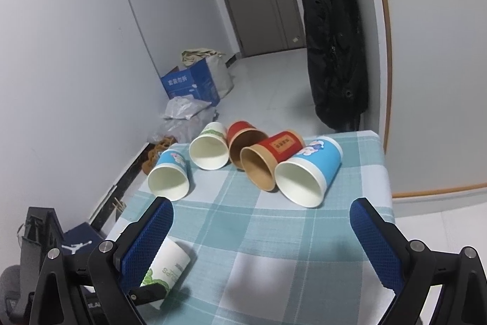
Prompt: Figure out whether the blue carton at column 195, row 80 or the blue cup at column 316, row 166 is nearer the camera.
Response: The blue cup

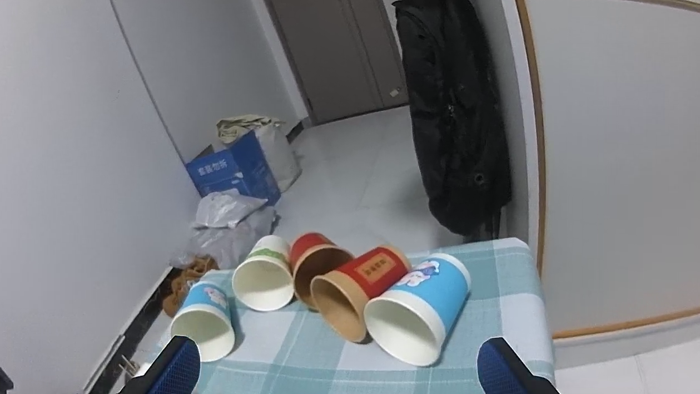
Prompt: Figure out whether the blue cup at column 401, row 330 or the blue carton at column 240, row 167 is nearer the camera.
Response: The blue cup

